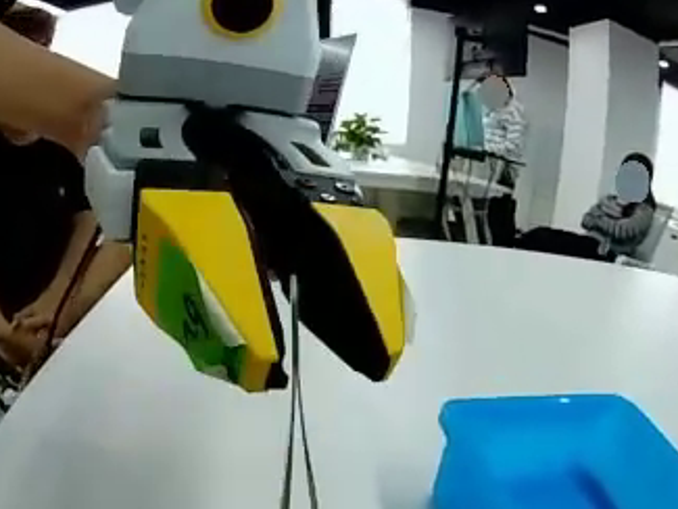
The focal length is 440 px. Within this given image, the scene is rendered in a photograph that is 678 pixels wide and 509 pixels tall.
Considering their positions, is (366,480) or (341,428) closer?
(366,480)

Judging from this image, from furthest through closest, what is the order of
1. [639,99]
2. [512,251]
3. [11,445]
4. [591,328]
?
1. [639,99]
2. [512,251]
3. [591,328]
4. [11,445]

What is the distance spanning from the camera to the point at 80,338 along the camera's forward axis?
1.045 ft

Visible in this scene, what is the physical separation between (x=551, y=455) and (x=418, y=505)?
80 millimetres

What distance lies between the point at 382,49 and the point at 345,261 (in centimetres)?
449.0

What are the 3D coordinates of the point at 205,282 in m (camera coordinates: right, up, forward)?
(-0.026, -0.005, 0.083)

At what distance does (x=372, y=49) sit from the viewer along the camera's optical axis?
159.67 inches

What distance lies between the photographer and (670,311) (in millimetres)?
540

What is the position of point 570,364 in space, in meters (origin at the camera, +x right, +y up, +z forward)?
(0.207, -0.086, 0.344)

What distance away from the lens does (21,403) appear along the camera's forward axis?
0.225m

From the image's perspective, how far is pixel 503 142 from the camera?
1926 millimetres

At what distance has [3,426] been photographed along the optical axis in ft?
0.655

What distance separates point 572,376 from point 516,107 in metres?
2.146

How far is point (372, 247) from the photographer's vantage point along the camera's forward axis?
116 mm

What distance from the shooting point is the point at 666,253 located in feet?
7.802

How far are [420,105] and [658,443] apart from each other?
440.3 cm

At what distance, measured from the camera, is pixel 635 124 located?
11.080 feet

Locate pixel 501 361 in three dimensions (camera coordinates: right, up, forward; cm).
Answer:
(13.5, -8.3, 33.8)

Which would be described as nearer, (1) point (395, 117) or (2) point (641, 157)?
(2) point (641, 157)

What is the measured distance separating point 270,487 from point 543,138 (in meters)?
4.840

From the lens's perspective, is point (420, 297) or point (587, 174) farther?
point (587, 174)

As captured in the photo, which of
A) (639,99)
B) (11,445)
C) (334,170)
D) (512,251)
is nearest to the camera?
(334,170)

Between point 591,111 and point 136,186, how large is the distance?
14.569 ft
